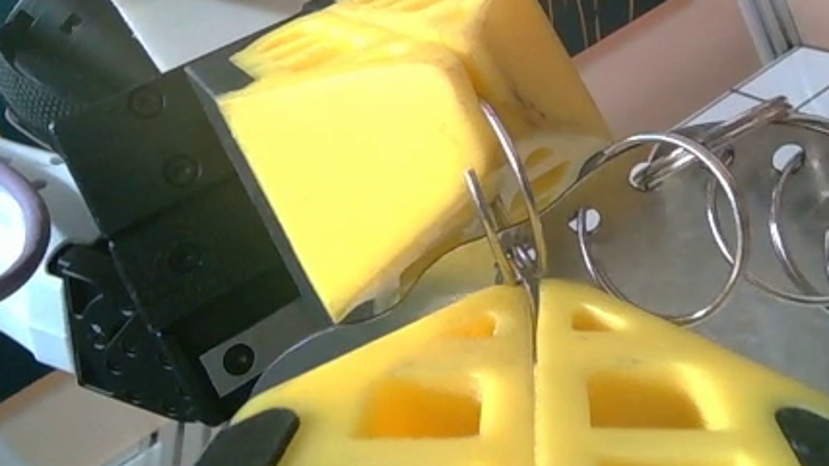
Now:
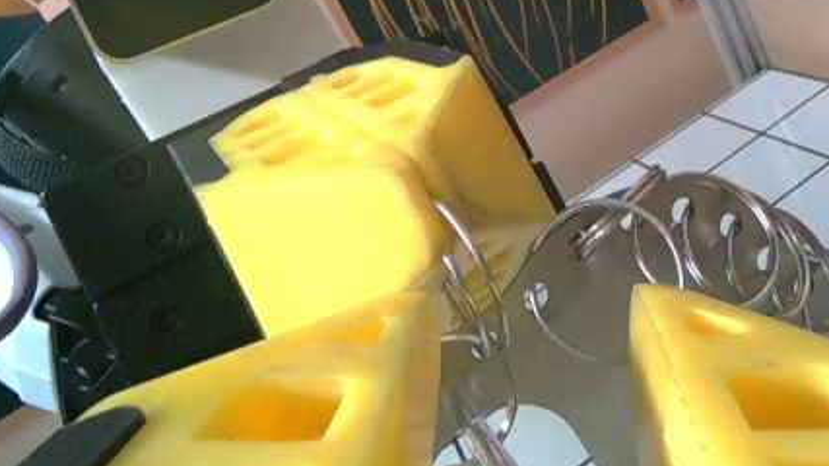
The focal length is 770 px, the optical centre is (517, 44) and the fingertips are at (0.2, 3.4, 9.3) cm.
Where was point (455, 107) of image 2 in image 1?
[503, 4]
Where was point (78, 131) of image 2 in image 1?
[90, 73]
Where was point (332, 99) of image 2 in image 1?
[363, 12]
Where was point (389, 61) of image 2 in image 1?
out of view
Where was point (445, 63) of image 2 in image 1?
out of view
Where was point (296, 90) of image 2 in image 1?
[320, 10]
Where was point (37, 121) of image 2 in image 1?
[49, 63]
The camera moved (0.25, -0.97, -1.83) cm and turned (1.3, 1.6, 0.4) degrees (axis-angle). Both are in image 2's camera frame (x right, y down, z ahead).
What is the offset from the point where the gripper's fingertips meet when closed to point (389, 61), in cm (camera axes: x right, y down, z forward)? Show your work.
Match in image 1: out of view, so can't triangulate
Depth ≈ 15.4 cm
Right of the camera = (x − centre x) × depth / focal length = (389 − 517) × 15.4 / 770 = -2.6 cm
Down from the camera = (y − centre y) × depth / focal length = (61 − 44) × 15.4 / 770 = 0.3 cm
Offset = (right, down, depth) − fingertips = (-2.6, 0.3, 15.4) − (0.2, 3.4, 9.3) = (-2.8, -3.1, 6.1) cm
Between the fingers? no
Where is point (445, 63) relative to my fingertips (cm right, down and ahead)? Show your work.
Match in image 1: out of view, so can't triangulate
Depth ≈ 13.9 cm
Right of the camera = (x − centre x) × depth / focal length = (445 − 517) × 13.9 / 770 = -1.3 cm
Down from the camera = (y − centre y) × depth / focal length = (63 − 44) × 13.9 / 770 = 0.3 cm
Offset = (right, down, depth) − fingertips = (-1.3, 0.3, 13.9) − (0.2, 3.4, 9.3) = (-1.5, -3.1, 4.6) cm
Between the fingers? no
